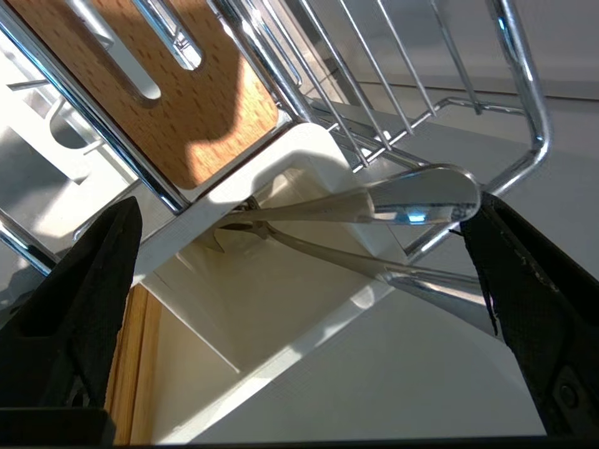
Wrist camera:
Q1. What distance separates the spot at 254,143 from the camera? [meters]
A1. 0.134 m

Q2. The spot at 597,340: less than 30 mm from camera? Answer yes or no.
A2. no

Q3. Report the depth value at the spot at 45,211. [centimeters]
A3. 64.1 cm

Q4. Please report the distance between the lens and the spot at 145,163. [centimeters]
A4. 12.5 cm

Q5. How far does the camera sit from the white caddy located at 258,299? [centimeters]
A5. 19.1 cm

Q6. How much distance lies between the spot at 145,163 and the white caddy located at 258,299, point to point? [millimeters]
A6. 91 mm

